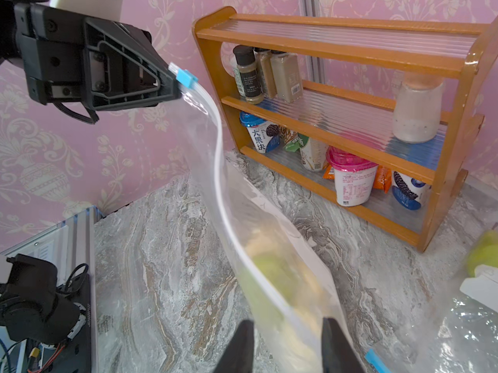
[INFO] the pink-lidded cup approach depth from the fingertips: 33.1 cm
[INFO] sideways offset of the pink-lidded cup from fingertips: right by 11.3 cm
